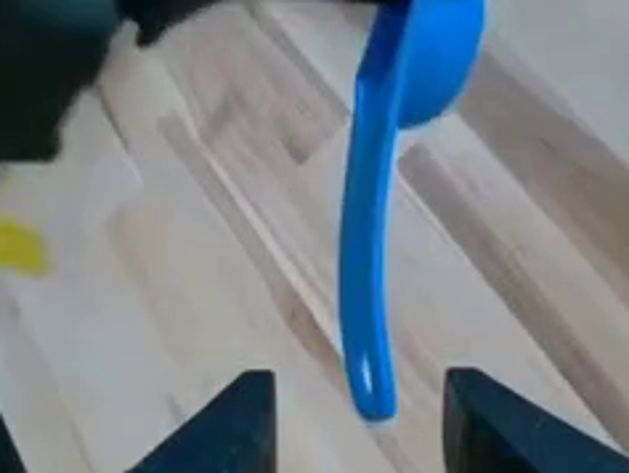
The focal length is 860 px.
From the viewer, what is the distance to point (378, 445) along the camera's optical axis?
1.494 feet

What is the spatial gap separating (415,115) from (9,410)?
45.8 centimetres

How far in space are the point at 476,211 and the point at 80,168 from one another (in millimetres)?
286

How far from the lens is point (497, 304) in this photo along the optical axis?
44.1cm

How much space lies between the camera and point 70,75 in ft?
0.480

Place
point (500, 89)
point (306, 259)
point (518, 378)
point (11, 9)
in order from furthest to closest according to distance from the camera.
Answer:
1. point (306, 259)
2. point (500, 89)
3. point (518, 378)
4. point (11, 9)

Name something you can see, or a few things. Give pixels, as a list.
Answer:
- blue measuring cup [380, 176]

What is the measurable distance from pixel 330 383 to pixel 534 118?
0.179 meters

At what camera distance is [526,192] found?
1.459ft

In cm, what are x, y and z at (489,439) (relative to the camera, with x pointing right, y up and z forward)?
(1.7, -2.0, 8.5)

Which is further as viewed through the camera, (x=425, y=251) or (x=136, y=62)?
(x=136, y=62)

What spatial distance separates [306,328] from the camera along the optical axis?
0.488 m

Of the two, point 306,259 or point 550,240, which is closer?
point 550,240

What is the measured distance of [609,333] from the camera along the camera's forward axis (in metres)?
0.413

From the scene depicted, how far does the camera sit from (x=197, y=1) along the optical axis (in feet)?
0.675

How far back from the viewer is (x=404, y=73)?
21.3 centimetres

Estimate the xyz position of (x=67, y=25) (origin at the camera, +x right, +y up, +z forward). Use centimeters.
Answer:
(-4.0, 3.4, 13.6)

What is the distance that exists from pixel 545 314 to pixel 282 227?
0.530ft
